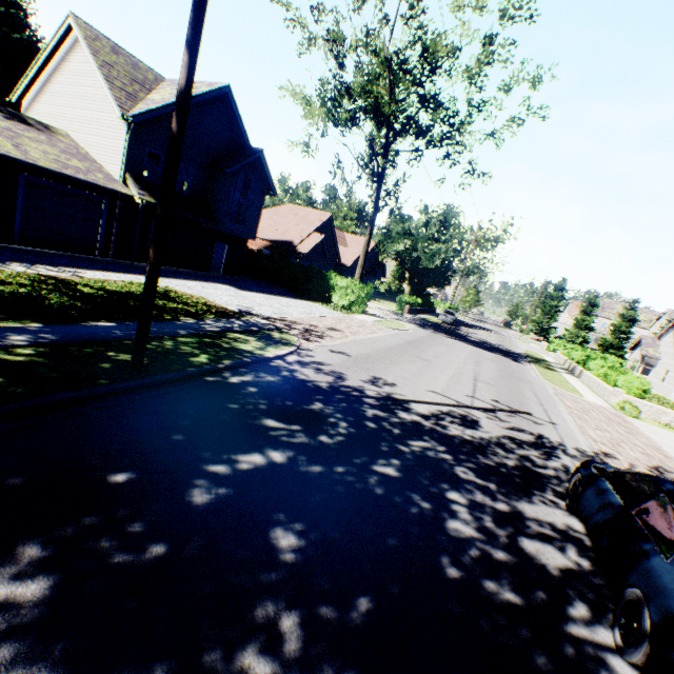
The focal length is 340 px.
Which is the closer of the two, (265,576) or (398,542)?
(265,576)

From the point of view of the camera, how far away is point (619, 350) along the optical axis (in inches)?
2282

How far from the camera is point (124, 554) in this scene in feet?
10.4

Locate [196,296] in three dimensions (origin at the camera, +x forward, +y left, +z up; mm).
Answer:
(15109, 6303, 1818)

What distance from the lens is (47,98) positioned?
19.2 meters

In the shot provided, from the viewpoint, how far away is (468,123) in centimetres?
2208

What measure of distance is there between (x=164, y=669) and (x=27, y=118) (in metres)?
24.1

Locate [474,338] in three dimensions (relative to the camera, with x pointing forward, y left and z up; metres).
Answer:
(33.47, -13.65, -0.16)

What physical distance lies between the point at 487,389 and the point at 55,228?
20.5 metres

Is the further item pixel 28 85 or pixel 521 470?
pixel 28 85

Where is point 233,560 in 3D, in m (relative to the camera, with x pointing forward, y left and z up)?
(3.42, 1.05, -2.27)

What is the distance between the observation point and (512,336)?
183ft

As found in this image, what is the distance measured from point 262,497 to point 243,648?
1728 mm

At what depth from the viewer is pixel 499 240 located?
68312 millimetres

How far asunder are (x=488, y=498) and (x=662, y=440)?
13765mm

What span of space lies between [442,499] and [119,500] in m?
4.57

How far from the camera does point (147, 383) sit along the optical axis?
6266mm

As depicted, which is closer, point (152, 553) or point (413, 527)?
point (152, 553)

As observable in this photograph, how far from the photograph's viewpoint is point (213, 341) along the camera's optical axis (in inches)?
373

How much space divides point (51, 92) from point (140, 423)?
80.2 feet

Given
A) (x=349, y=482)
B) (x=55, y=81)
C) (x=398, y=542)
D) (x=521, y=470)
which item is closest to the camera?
(x=398, y=542)

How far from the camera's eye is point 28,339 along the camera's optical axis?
6492 millimetres

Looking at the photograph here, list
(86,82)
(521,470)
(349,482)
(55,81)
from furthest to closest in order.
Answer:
(55,81) > (86,82) > (521,470) > (349,482)
